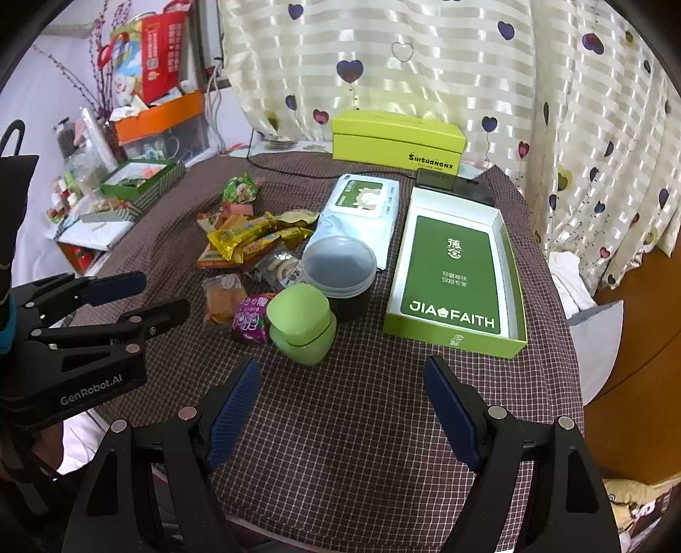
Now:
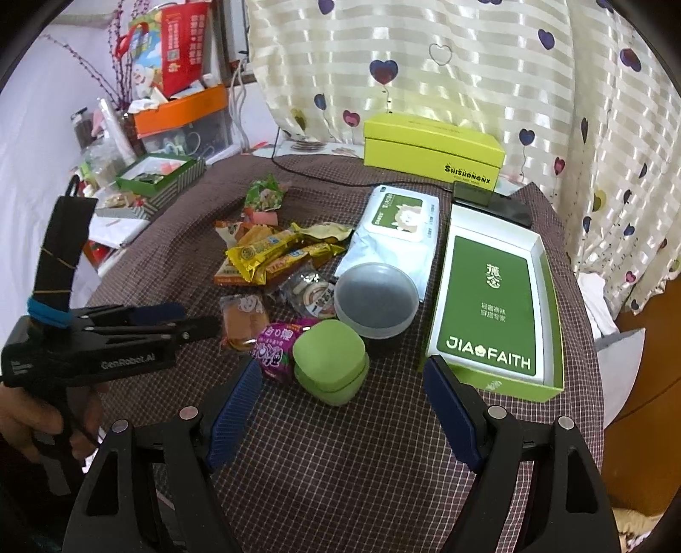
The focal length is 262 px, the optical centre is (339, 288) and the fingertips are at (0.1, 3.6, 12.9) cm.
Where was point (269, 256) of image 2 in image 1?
[246, 238]
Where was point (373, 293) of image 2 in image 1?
[336, 260]
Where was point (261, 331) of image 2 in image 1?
[240, 303]
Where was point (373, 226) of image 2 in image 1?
[336, 207]
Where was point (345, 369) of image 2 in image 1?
[312, 322]
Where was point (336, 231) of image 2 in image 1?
[305, 216]
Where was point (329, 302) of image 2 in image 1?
[300, 276]
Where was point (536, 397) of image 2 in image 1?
[503, 354]
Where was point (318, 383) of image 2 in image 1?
[288, 335]
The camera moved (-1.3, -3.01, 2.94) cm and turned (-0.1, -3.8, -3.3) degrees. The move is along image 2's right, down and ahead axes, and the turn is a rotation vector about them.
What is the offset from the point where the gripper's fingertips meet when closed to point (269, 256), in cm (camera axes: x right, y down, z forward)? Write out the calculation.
In image 1: (246, 238)
Lens distortion: too large to triangulate
Estimated depth ≈ 26.1 cm
Right of the camera ≈ -7.1 cm
Down from the camera ≈ -3.4 cm
Offset = (right, down, depth) - fingertips = (-7.1, -3.4, 26.1) - (0.1, 3.6, 12.9) = (-7.2, -7.0, 13.2) cm
Between the fingers? no
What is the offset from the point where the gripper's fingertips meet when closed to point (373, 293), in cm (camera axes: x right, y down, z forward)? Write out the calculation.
In image 1: (336, 260)
Lens distortion: small
Without the rotation = (336, 260) rotated by (0.1, 3.8, 3.3) degrees = (355, 260)
Disparity in y = 260 - 293 = -33 px
Pixels from centre = 260 - 288 = -28 px
Depth = (focal length × move down - pixels from centre × move ahead) / disparity = (262 × (-3.01) - (-28) × 2.94) / (-33) = (-788.62 - (-82.32)) / (-33) = -706.3 / (-33) = 21.4 cm
Right of the camera = (x - centre x) × depth / focal length = (373 - 339) × 21.4 / 262 = 2.8 cm
Down from the camera = (y - centre y) × depth / focal length = (293 - 288) × 21.4 / 262 = 0.4 cm
Offset = (right, down, depth) - fingertips = (2.8, 0.4, 21.4) - (0.1, 3.6, 12.9) = (2.7, -3.2, 8.5) cm
Between the fingers? no
